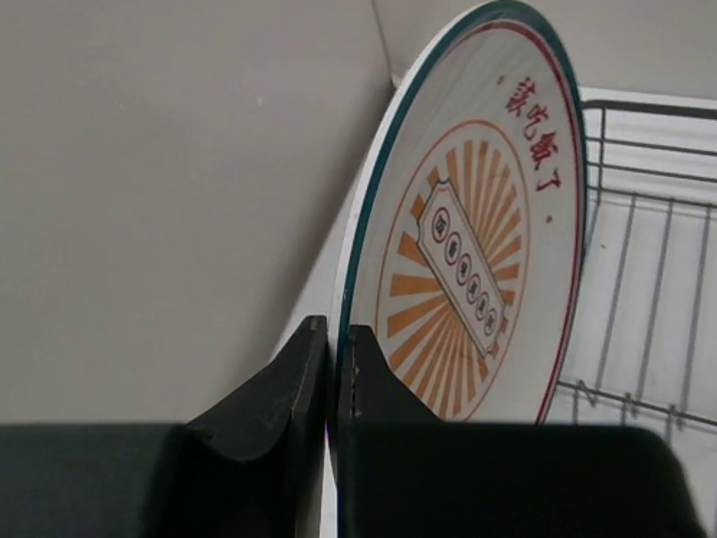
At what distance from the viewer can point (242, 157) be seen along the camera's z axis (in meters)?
0.472

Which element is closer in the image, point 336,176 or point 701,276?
point 701,276

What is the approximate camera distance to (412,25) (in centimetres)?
62.4

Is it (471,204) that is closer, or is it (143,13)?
(471,204)

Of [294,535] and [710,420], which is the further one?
[710,420]

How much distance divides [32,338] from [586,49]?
21.54 inches

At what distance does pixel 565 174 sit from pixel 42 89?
10.61 inches

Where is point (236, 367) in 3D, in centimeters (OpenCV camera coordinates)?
(-11.4, 9.3, 53.2)

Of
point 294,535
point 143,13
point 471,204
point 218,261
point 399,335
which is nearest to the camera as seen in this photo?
point 294,535

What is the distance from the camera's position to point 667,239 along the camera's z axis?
50.2cm

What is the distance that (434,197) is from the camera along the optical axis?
7.23 inches

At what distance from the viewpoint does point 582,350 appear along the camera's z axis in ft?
1.555

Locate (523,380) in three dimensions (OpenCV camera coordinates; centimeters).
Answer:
(7.6, 5.2, 26.2)

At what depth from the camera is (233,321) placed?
0.512 m

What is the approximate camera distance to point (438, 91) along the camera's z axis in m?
0.166

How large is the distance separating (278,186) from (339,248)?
0.094m

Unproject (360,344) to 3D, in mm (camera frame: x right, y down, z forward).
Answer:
(0, 16, 123)

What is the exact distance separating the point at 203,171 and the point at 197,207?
0.091 feet

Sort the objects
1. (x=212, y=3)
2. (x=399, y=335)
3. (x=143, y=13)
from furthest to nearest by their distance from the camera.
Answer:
1. (x=212, y=3)
2. (x=143, y=13)
3. (x=399, y=335)

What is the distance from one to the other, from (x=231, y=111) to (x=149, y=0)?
10.9 cm

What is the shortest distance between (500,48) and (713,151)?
18.06 inches

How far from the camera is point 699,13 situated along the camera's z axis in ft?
1.592

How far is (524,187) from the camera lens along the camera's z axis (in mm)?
232
